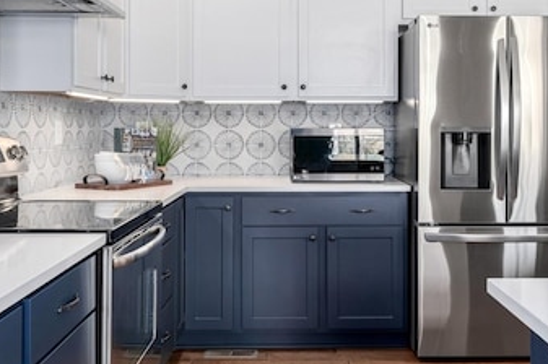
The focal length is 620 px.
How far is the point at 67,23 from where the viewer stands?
257 cm

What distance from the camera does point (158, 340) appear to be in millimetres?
2717

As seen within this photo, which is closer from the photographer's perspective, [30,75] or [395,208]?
[30,75]

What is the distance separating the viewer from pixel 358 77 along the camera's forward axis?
3590 millimetres

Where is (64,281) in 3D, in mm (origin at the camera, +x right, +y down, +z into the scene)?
(-529, 249, 1611)

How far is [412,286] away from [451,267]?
0.81 feet

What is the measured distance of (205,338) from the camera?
347 centimetres

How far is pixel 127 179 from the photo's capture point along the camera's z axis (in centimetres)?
330

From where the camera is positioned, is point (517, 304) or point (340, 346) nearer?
point (517, 304)

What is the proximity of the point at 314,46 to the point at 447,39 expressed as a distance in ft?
2.66

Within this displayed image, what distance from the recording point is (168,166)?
399cm

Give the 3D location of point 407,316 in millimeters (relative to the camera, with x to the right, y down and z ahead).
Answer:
(729, 724, 3419)

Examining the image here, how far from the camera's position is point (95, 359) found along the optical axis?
6.25 ft

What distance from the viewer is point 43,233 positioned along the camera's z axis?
1.89 m

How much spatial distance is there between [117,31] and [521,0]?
233 cm

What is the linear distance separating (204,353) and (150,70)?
1581 millimetres

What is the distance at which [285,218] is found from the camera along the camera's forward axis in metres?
3.37

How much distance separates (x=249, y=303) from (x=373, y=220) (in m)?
0.81

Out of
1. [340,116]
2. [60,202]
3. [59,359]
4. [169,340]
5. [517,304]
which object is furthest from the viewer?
[340,116]

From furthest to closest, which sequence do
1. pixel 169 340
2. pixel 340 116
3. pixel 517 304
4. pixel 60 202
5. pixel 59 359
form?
1. pixel 340 116
2. pixel 169 340
3. pixel 60 202
4. pixel 59 359
5. pixel 517 304

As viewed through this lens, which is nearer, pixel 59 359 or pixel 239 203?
pixel 59 359

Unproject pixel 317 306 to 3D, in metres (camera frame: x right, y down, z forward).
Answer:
(0.24, 0.67, 3.42)

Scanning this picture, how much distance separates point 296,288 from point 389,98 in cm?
122
